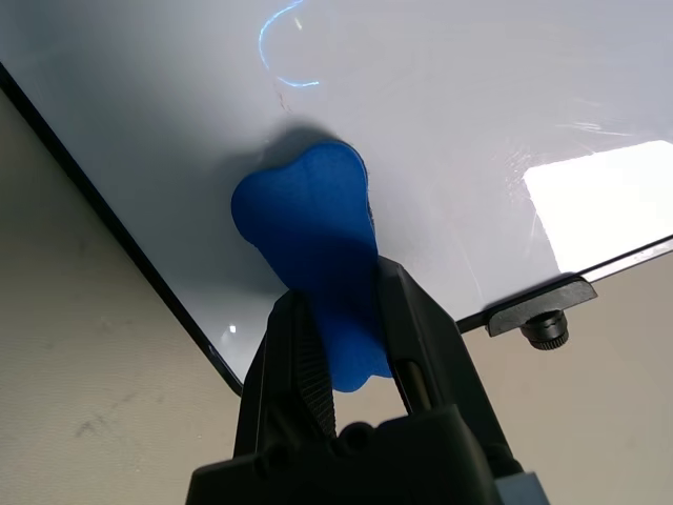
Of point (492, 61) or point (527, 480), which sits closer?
point (527, 480)

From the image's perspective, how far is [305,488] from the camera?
0.203ft

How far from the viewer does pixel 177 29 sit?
0.111 metres

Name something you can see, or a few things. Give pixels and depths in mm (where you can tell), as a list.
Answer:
- small black knob (547, 326)
- eraser (315, 253): 124 mm
- curved blue pen stroke (262, 35)

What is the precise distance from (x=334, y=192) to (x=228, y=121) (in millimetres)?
40

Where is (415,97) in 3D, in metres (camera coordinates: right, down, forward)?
(0.025, -0.045, 0.121)

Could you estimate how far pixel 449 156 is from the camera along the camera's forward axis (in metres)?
0.131

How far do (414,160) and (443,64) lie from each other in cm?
2.9

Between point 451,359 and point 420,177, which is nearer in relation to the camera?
point 451,359

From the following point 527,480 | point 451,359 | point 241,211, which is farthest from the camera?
point 241,211

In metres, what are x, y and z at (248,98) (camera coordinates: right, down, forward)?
(-0.024, -0.045, 0.121)

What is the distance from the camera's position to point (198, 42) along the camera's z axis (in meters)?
0.113

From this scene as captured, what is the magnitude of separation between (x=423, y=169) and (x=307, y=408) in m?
0.081

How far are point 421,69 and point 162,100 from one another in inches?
2.98

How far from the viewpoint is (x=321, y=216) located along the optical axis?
11.9cm

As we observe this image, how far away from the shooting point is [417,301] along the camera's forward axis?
4.00 inches

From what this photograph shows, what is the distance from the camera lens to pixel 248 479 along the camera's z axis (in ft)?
0.221

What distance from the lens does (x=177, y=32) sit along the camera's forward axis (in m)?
0.111
